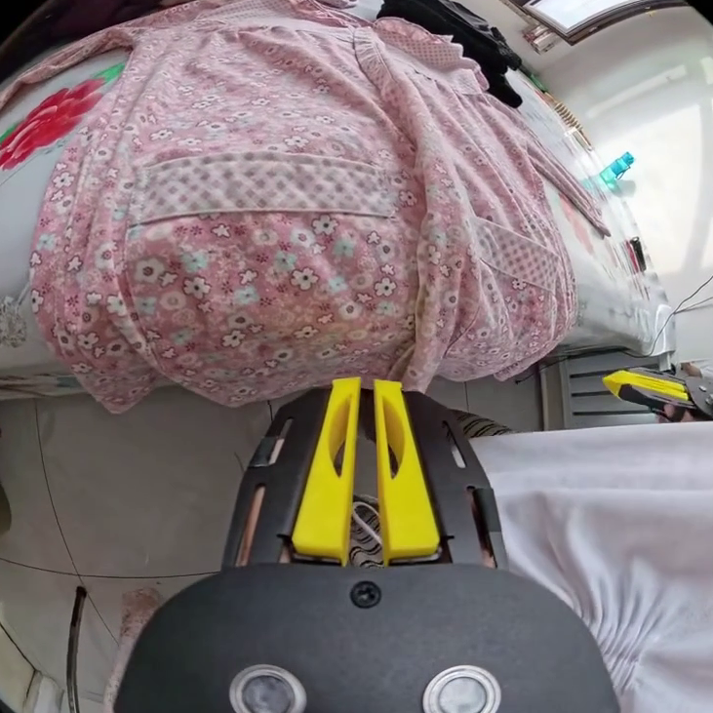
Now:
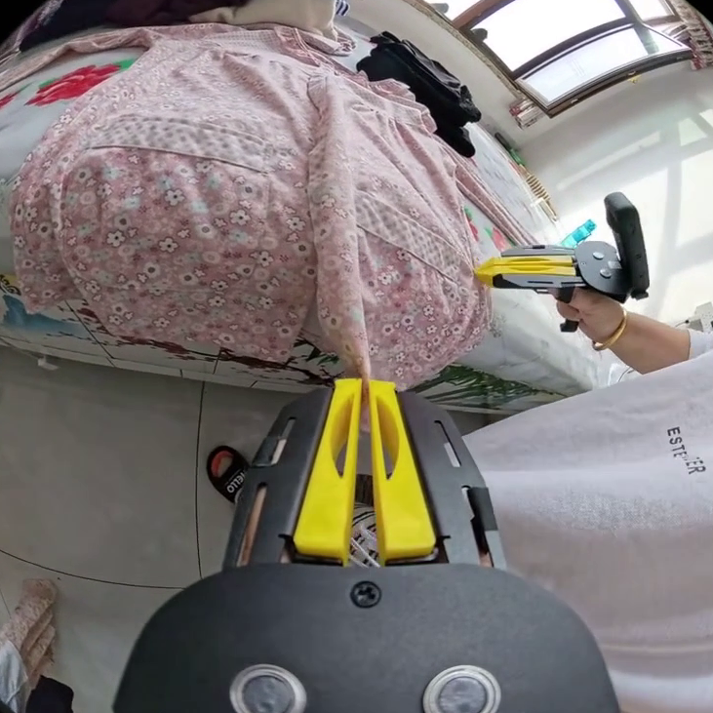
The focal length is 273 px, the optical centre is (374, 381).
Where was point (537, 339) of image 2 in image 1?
[608, 311]
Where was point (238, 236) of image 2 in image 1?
[386, 308]
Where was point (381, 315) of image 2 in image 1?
[506, 347]
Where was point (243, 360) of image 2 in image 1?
hidden
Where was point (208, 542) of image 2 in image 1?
hidden
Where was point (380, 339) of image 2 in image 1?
[502, 366]
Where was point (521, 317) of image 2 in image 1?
[596, 298]
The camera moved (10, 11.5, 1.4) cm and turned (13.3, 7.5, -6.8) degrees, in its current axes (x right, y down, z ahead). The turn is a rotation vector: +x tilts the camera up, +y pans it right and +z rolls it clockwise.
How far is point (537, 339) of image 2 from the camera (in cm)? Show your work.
In image 1: (608, 311)
Lens distortion: too large to triangulate
Depth by eye ≈ 52.4 cm
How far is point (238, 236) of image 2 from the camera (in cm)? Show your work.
In image 1: (386, 308)
Lens distortion: too large to triangulate
Depth by eye ≈ 19.5 cm
